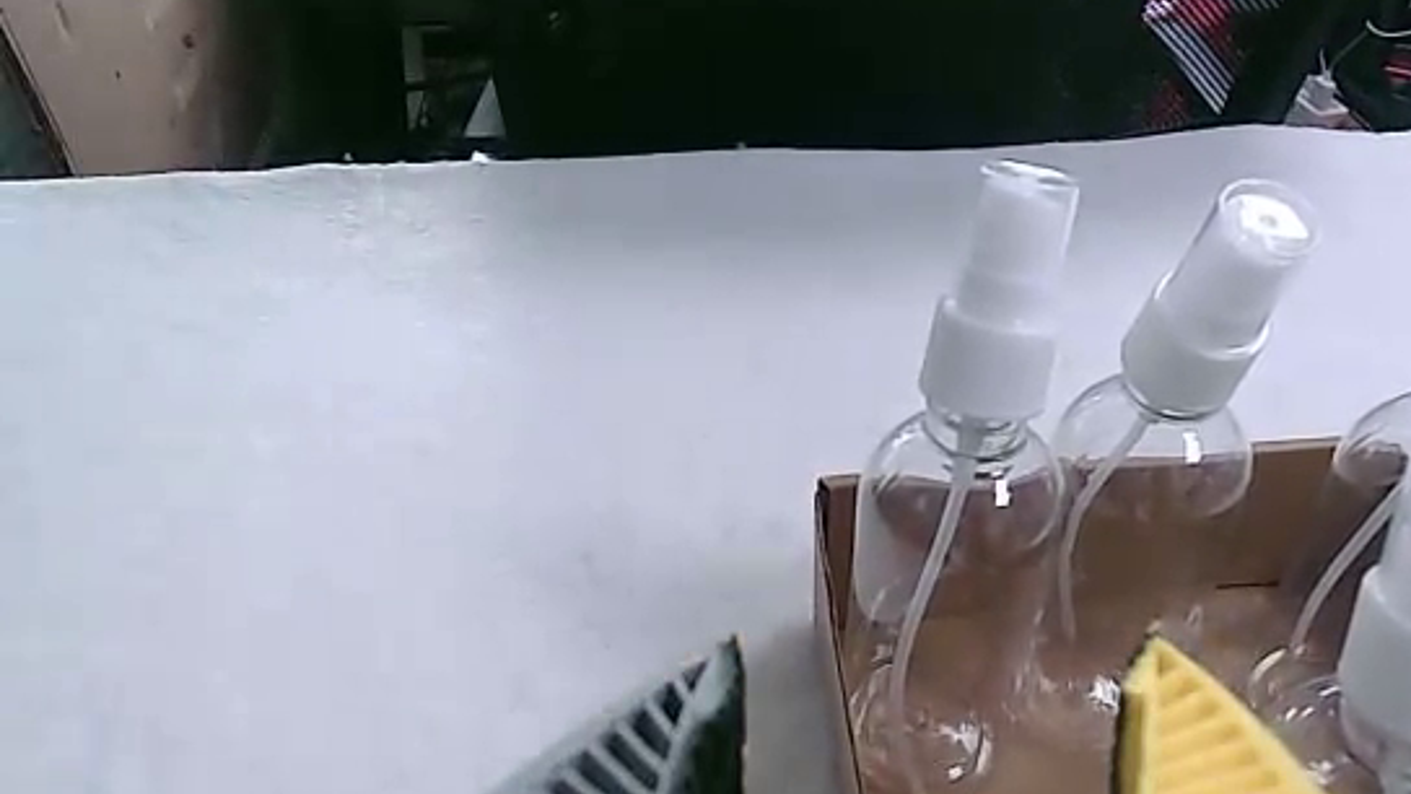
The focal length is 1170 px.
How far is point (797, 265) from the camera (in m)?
0.460
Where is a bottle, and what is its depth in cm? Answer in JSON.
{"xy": [960, 489], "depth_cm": 22.1}
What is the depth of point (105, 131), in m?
1.040
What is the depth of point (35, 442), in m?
0.374
